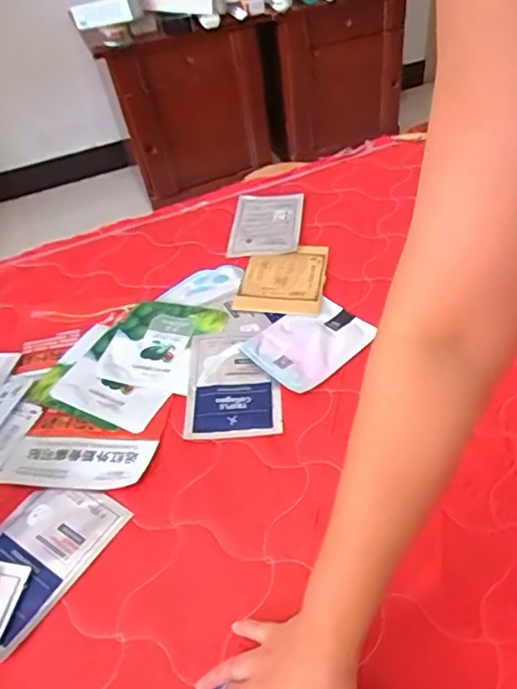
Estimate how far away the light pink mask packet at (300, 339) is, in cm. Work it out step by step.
Edges: (240, 349), (376, 329)
Actual size ≈ 18.8 cm
Size in pixels = √((376 - 240)² + (349 - 329)²) = 137 px
Focal length ≈ 540 px
Depth = focal length · actual size / size in pixels = 540 · 18.8 / 137 = 74.1 cm
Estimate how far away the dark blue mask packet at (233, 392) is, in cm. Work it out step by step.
Edges: (232, 333), (231, 438)
Actual size ≈ 13.8 cm
Size in pixels = √((232 - 231)² + (438 - 333)²) = 105 px
Depth = focal length · actual size / size in pixels = 540 · 13.8 / 105 = 71.0 cm
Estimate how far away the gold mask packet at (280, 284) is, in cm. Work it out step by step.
Edges: (241, 280), (326, 280)
Actual size ≈ 13.0 cm
Size in pixels = 326 - 241 = 85 px
Depth = focal length · actual size / size in pixels = 540 · 13.0 / 85 = 82.6 cm
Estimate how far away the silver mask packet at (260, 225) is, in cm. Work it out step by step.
Edges: (231, 225), (301, 225)
Actual size ≈ 12.0 cm
Size in pixels = 301 - 231 = 70 px
Depth = focal length · actual size / size in pixels = 540 · 12.0 / 70 = 92.6 cm
